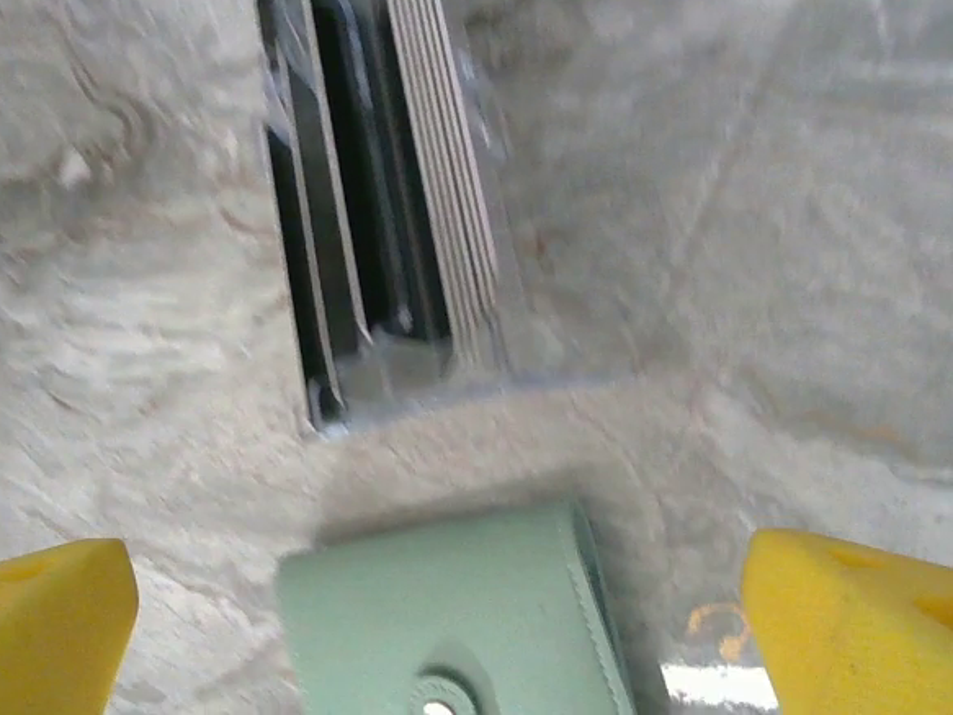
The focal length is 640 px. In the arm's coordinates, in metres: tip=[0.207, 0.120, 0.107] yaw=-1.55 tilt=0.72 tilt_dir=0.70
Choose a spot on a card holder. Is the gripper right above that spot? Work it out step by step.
Card holder: at (455, 617)
Where the gripper would land: (608, 476)
Offset right in the image: about -0.040 m
Offset up in the image: about -0.038 m
Image right, in the arm's axes = (cos(yaw), sin(yaw)) = (cos(-1.55), sin(-1.55)) = (0.021, -1.000)
Image up, in the arm's axes = (-sin(yaw), cos(yaw)) = (1.000, 0.021)
Move = offset right * image right + offset up * image up = -0.040 * (0.021, -1.000) + (-0.038) * (1.000, 0.021) = (-0.039, 0.039) m
Goal = tip + move = (0.207, 0.120) + (-0.039, 0.039) = (0.168, 0.159) m
Distance to move = sqrt((-0.039)^2 + 0.039^2) = 0.055 m
Lined up (within 0.02 m)? 0.055 >= 0.02, so no
